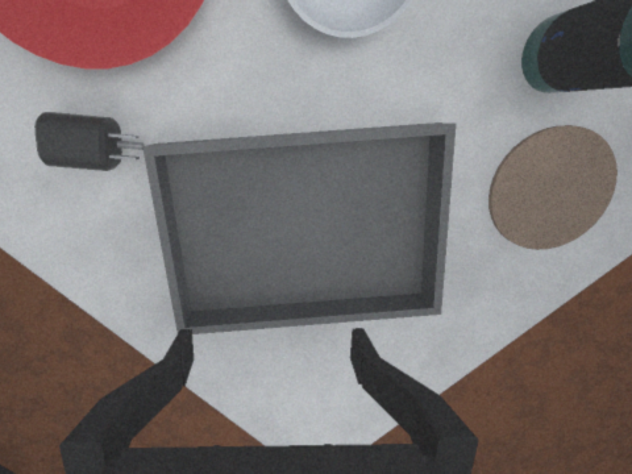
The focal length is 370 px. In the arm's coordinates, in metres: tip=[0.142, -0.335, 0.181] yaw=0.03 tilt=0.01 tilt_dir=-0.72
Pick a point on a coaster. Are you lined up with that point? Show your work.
Coaster: at (552, 187)
Going straight down, the gripper lands at: (271, 271)
Gap right in the image ≈ 0.199 m
Gap up in the image ≈ 0.063 m
Image right, in the arm's axes = (cos(yaw), sin(yaw)) = (cos(0.03), sin(0.03)) = (1.000, 0.030)
Image up, in the arm's axes = (-sin(yaw), cos(yaw)) = (-0.030, 1.000)
Move = gap right × image right + gap up × image up = 0.199 × (1.000, 0.030) + 0.063 × (-0.030, 1.000) = (0.197, 0.069) m
New position = tip + move = (0.142, -0.335) + (0.197, 0.069) = (0.339, -0.266) m
Length of the move = √(0.197² + 0.069²) = 0.209 m
Lined up (within 0.02 m)? 0.209 ≥ 0.02, so no
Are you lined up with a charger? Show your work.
Charger: at (82, 141)
Going straight down, the gripper lands at: (271, 271)
Gap right in the image ≈ -0.109 m
Gap up in the image ≈ 0.095 m
Image right, in the arm's axes = (cos(yaw), sin(yaw)) = (cos(0.03), sin(0.03)) = (1.000, 0.030)
Image up, in the arm's axes = (-sin(yaw), cos(yaw)) = (-0.030, 1.000)
Move = gap right × image right + gap up × image up = -0.109 × (1.000, 0.030) + 0.095 × (-0.030, 1.000) = (-0.112, 0.092) m
New position = tip + move = (0.142, -0.335) + (-0.112, 0.092) = (0.030, -0.243) m
Length of the move = √((-0.112)² + 0.092²) = 0.145 m
Lined up (within 0.02 m)? 0.145 ≥ 0.02, so no
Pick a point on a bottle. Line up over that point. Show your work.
Bottle: at (616, 46)
Going straight down, the gripper lands at: (271, 271)
Gap right in the image ≈ 0.162 m
Gap up in the image ≈ 0.142 m
Image right, in the arm's axes = (cos(yaw), sin(yaw)) = (cos(0.03), sin(0.03)) = (1.000, 0.030)
Image up, in the arm's axes = (-sin(yaw), cos(yaw)) = (-0.030, 1.000)
Move = gap right × image right + gap up × image up = 0.162 × (1.000, 0.030) + 0.142 × (-0.030, 1.000) = (0.158, 0.147) m
New position = tip + move = (0.142, -0.335) + (0.158, 0.147) = (0.300, -0.188) m
Length of the move = √(0.158² + 0.147²) = 0.216 m
Lined up already (within 0.02 m)? 0.216 ≥ 0.02, so no
